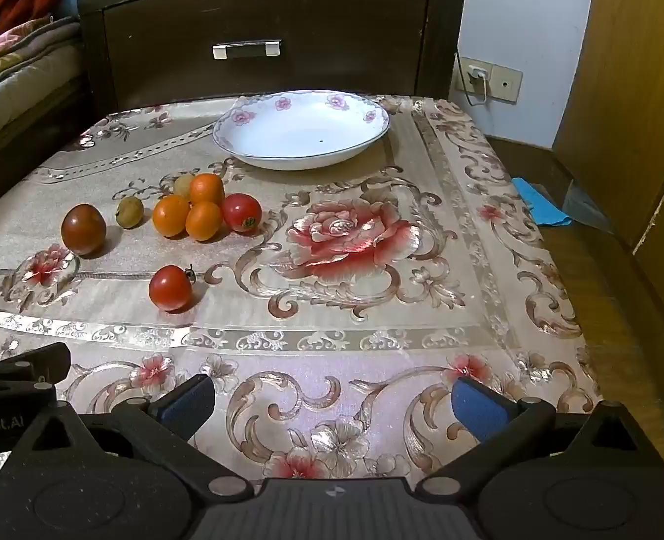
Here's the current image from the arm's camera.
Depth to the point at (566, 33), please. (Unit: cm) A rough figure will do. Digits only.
62
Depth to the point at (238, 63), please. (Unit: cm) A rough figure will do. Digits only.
42
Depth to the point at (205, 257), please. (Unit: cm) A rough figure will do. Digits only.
26
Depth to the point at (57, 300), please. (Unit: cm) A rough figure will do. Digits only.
22
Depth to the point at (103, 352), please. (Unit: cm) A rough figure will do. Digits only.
20
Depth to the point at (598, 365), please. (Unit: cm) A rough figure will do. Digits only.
48
